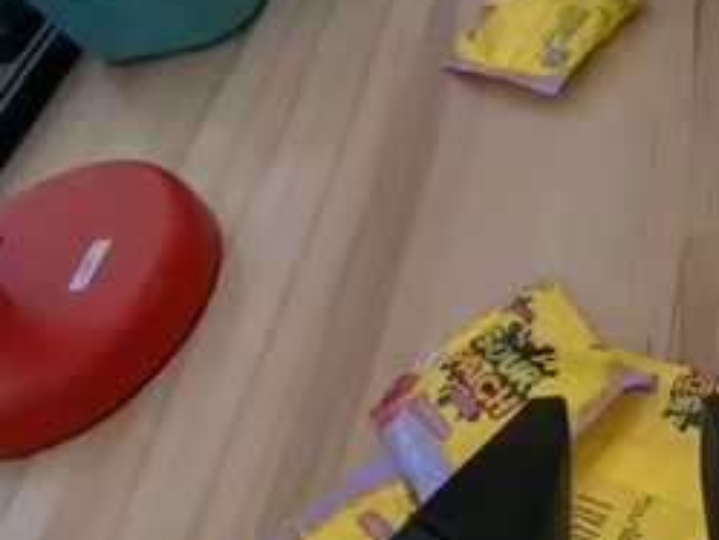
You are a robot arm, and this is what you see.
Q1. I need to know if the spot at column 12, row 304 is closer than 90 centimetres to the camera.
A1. Yes.

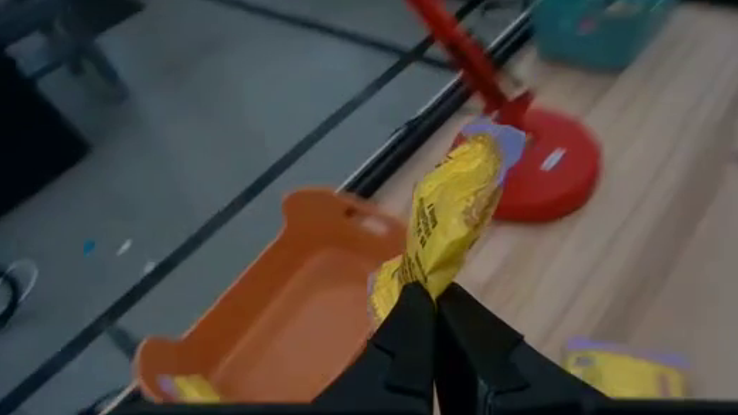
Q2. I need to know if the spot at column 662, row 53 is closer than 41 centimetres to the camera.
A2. No.

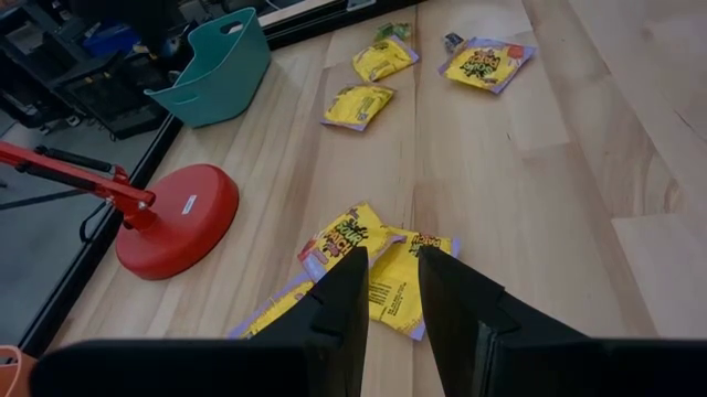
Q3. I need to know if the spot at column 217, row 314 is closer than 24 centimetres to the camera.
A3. No.

